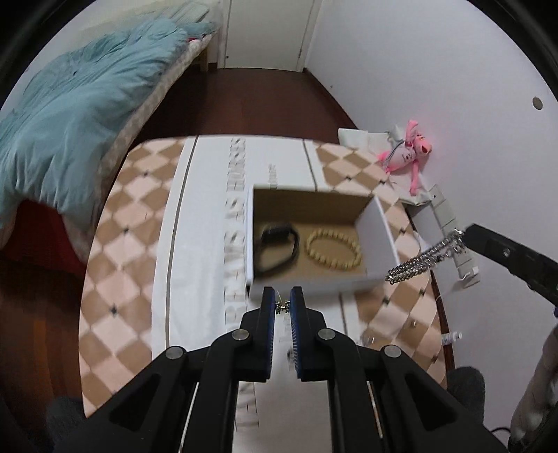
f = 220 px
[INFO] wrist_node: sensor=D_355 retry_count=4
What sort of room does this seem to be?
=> A bedroom
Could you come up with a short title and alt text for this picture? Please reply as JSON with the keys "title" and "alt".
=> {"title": "Robot at the Table", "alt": "Dark robot grippers near an open box holding two ring-shaped items, on a table with a checkered cloth, with a bed in the background."}
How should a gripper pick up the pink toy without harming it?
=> Grip its body gently
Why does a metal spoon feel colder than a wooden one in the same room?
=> Metal conducts heat away from your hand faster than wood does.
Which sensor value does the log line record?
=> D_355
Of the table near (115, 244) and the pink toy near (410, 152), is the latter farther from the camera?
=> Yes.
